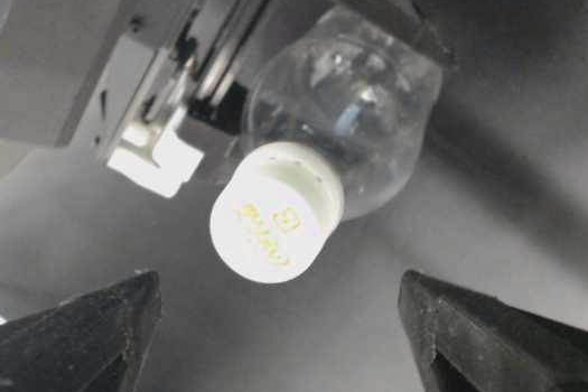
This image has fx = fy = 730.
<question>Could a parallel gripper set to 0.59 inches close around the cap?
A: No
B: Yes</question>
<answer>A</answer>
